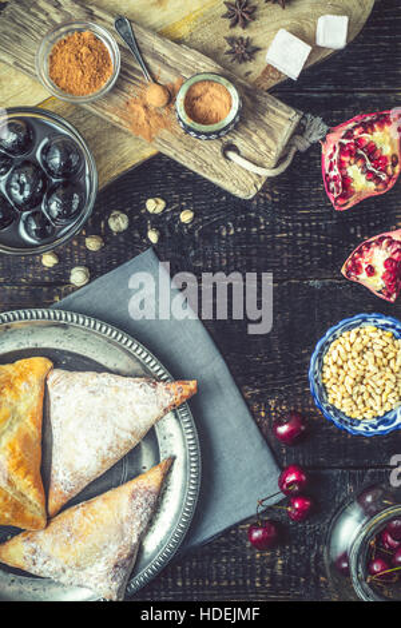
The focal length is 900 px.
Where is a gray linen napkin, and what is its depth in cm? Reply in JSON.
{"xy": [211, 404], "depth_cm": 67.6}
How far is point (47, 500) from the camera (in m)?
0.66
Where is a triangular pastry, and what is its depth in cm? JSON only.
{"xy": [100, 424], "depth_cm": 64.1}
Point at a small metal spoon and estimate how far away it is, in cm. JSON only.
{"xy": [131, 43], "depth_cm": 64.2}
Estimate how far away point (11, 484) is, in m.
0.63
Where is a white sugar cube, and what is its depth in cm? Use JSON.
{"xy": [288, 54], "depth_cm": 65.1}
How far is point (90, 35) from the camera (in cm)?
64.1
